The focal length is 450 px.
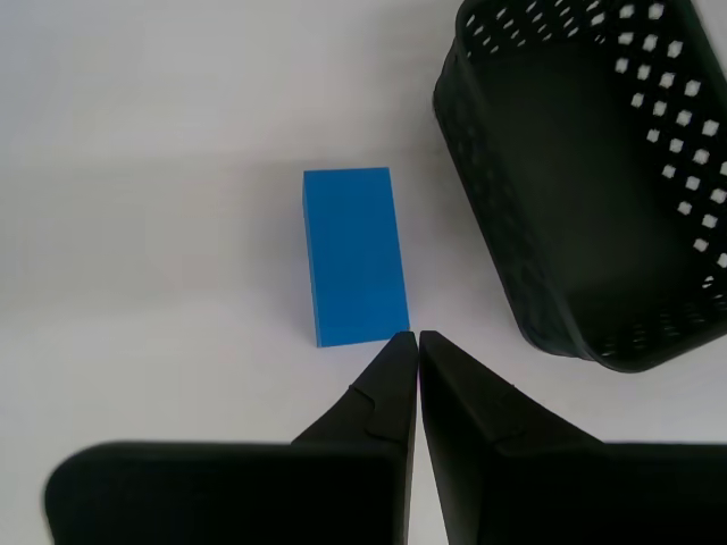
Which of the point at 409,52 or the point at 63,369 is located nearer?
the point at 63,369

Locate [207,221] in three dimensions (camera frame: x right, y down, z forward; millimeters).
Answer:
(-82, -26, 235)

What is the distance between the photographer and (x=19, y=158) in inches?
8.86

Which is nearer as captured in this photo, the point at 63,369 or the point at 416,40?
the point at 63,369

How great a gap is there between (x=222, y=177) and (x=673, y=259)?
0.273m

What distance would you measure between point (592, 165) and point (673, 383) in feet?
0.460

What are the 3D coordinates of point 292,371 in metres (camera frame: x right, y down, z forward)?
(-0.037, 0.052, 0.231)

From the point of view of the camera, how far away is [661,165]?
0.273 metres

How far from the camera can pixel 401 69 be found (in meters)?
0.267

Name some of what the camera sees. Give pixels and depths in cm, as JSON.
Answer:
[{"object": "basket", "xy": [590, 183], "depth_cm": 27.2}, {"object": "block", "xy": [352, 253], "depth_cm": 20.3}]

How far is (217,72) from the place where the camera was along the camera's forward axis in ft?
0.814

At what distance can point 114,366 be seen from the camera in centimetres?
21.8

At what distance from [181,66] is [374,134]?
11.3 cm

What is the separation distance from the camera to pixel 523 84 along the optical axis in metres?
0.274

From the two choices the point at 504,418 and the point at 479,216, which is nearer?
the point at 504,418

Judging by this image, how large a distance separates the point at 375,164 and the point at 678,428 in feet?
0.778

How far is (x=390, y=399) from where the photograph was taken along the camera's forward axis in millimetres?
68

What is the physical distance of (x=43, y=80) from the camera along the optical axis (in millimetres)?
232
